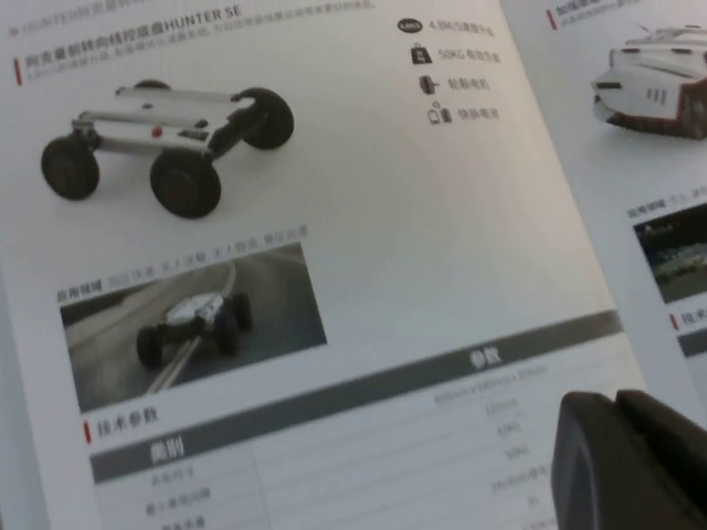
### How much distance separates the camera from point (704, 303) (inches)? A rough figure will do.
~10 inches.

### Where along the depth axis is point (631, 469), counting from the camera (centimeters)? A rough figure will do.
~8 centimeters.

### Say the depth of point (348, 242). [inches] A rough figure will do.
~9 inches.

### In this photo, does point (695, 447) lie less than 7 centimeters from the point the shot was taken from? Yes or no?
No.

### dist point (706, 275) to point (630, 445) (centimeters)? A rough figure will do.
~18 centimeters.

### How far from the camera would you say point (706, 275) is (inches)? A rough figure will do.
~10 inches.

